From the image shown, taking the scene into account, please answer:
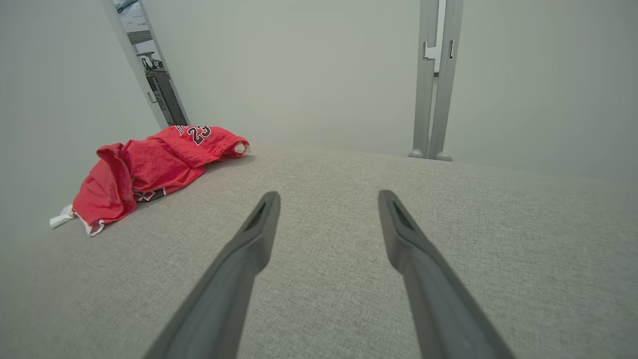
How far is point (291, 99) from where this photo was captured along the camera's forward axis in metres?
0.771

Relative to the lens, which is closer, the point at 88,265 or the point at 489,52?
the point at 88,265

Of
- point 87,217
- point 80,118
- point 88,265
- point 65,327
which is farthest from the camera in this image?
point 80,118

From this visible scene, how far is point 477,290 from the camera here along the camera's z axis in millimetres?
177

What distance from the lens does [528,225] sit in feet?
0.737

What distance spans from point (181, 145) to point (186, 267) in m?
0.236

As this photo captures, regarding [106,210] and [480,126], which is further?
[480,126]

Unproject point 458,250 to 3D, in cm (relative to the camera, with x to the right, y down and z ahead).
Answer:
(12.0, 6.1, 21.0)

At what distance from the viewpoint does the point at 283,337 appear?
17.3 centimetres

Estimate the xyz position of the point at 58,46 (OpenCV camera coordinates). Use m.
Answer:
(-0.672, -0.342, 0.591)

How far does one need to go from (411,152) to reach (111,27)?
92.3 cm

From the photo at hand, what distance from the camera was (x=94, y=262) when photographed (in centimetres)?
27.5

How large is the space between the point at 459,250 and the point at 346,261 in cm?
9.8

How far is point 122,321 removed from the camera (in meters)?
0.207

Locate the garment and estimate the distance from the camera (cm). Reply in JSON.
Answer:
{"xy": [144, 170], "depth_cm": 34.7}

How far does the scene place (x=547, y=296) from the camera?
6.55 inches

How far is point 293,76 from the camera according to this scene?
0.725 m

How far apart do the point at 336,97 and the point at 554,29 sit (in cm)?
46.3
